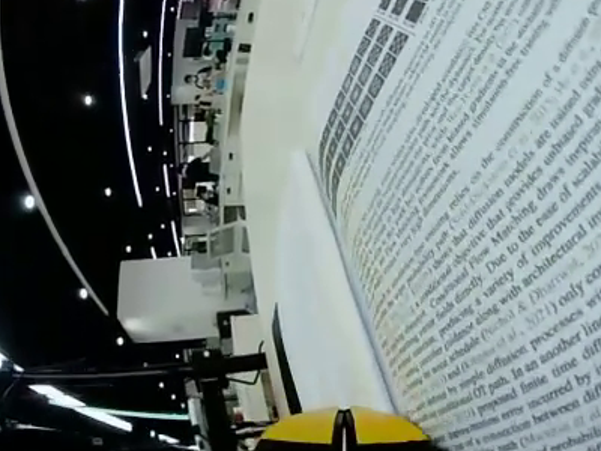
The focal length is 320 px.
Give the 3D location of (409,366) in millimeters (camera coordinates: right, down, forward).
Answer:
(39, 50, 102)

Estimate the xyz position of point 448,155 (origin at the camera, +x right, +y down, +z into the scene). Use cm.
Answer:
(4.3, -2.2, 8.5)

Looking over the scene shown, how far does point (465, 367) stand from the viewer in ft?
0.249

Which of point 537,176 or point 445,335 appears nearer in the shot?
point 537,176

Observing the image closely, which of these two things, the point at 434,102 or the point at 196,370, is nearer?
the point at 434,102

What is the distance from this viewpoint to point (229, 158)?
8.416 feet

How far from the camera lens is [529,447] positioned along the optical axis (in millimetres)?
48

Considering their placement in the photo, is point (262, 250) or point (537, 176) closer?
point (537, 176)

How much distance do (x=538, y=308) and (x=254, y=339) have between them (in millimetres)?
1847

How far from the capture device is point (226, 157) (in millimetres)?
2578

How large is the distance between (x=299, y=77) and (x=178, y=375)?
1.574 feet

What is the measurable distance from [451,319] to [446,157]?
4.9 centimetres

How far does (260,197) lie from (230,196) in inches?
91.13

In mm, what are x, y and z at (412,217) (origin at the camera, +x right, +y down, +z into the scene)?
(37, -3, 102)

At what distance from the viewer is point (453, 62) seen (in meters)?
0.079

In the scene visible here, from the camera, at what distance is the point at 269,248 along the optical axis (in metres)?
0.468

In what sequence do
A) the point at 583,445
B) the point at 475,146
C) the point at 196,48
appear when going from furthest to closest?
the point at 196,48 → the point at 475,146 → the point at 583,445

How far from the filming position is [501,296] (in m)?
0.066

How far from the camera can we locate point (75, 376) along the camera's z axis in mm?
418

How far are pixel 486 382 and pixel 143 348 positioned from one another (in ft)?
18.778

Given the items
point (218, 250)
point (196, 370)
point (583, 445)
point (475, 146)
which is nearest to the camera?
point (583, 445)

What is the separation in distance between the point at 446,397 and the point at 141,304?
476.3 cm

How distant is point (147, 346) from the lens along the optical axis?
4725mm
